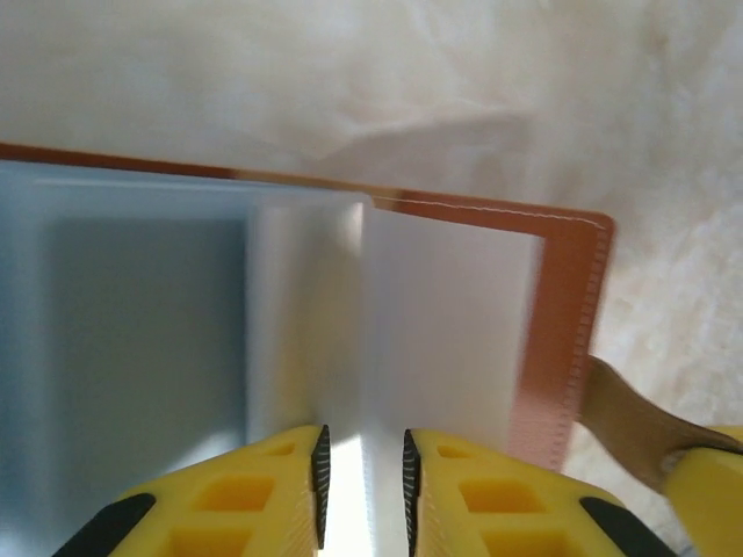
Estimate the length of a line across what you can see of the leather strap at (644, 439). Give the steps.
True span ≈ 1.8 cm
Edges: (627, 470), (662, 411)
Apparent span = sqrt((662 - 627)^2 + (470 - 411)^2) = 69 px
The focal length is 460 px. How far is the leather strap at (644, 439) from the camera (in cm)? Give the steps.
Depth = focal length * true span / apparent span = 460 * 1.8 / 69 = 12.0 cm
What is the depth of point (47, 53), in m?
0.082
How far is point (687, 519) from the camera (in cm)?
10.0
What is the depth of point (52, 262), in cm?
7.7
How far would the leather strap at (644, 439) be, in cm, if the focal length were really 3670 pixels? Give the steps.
Depth = focal length * true span / apparent span = 3670 * 1.8 / 69 = 95.7 cm
